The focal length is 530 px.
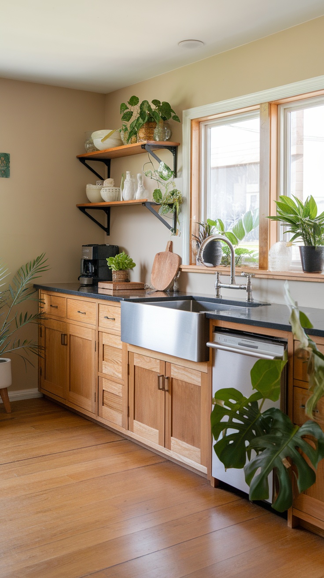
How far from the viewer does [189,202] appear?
3.71 meters

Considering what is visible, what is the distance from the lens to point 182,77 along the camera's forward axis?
374 centimetres

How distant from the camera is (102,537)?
87.1 inches

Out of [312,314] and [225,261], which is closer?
[312,314]

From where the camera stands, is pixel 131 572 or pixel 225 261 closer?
pixel 131 572

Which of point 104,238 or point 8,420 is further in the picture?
point 104,238

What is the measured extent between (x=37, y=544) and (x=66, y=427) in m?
1.47

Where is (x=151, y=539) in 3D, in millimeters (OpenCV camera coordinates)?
(-43, 1027, 2199)

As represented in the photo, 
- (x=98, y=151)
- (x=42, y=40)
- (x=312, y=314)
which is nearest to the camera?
(x=312, y=314)

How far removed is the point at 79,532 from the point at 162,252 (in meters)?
2.08

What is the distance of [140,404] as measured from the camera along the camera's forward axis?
315 centimetres

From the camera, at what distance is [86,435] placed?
3475 millimetres

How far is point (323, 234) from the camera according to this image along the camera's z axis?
9.49 feet

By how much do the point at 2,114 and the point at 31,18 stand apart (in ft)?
4.21

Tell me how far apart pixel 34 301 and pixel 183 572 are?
111 inches

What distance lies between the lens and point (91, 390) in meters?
3.65

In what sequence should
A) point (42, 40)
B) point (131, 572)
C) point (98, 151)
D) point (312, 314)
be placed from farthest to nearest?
point (98, 151) → point (42, 40) → point (312, 314) → point (131, 572)

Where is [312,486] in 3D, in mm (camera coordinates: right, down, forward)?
(616, 808, 2189)

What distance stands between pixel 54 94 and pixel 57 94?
0.08 ft

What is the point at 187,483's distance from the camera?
108 inches

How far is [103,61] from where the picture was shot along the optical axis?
146 inches

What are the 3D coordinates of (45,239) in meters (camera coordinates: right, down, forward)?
(-0.97, -0.41, 4.43)

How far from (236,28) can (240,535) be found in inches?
103
